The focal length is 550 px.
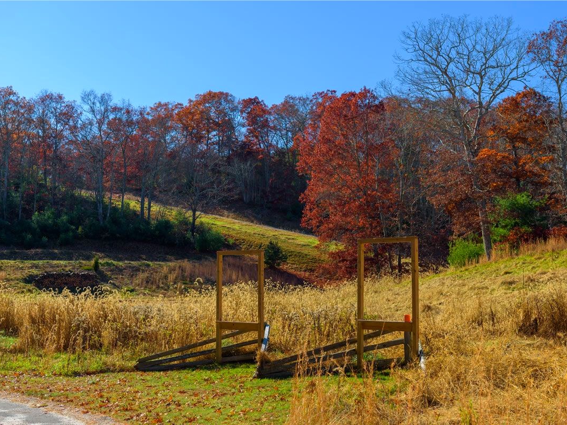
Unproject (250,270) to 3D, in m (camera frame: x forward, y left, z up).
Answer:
(34.10, 2.03, -3.55)

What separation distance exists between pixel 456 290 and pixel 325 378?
1010cm

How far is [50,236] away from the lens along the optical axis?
1502 inches

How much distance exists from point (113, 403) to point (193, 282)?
74.5ft

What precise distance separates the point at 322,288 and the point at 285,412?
2274 centimetres

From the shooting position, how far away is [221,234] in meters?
42.1

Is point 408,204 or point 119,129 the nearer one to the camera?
point 408,204

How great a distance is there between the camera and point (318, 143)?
109 ft

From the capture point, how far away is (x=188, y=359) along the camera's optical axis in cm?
1098

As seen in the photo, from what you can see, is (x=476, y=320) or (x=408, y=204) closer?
(x=476, y=320)

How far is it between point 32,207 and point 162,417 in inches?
1560

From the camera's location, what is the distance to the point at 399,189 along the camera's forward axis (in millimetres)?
32650

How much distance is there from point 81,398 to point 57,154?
4187 centimetres

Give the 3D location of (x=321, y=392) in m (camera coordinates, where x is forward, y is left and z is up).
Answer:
(5.80, -0.40, -1.89)

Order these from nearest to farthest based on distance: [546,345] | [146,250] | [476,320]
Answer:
[546,345]
[476,320]
[146,250]

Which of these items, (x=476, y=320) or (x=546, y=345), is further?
(x=476, y=320)

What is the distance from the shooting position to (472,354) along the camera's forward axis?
8385 mm

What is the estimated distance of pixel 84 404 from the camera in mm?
7984

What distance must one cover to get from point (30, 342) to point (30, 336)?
17 cm

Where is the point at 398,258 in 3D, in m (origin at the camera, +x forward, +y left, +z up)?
(30.58, -6.33, -2.55)

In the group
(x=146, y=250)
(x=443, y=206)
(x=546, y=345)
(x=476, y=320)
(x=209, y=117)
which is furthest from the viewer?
(x=209, y=117)

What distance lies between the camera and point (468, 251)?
76.8 feet

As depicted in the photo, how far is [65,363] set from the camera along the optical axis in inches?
436
